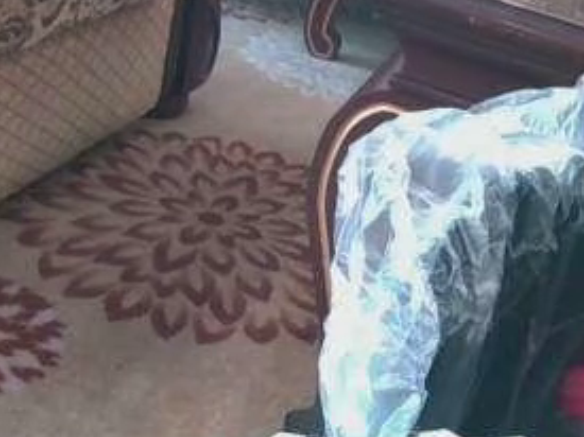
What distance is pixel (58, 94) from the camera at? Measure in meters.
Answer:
1.082 meters
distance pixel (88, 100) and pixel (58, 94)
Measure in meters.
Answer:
0.094 meters
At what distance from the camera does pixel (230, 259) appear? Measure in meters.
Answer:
1.157 meters
